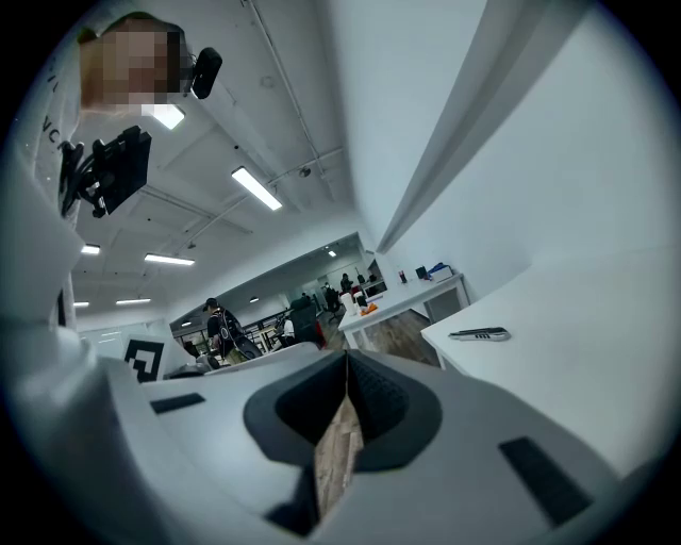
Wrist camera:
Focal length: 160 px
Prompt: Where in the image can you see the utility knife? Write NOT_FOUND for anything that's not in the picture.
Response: (479,335)

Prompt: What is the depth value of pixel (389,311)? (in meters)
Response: 1.09 metres

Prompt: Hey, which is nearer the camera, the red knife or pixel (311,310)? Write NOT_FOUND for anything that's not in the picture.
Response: NOT_FOUND

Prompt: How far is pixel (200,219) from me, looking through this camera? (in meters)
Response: 2.79 metres

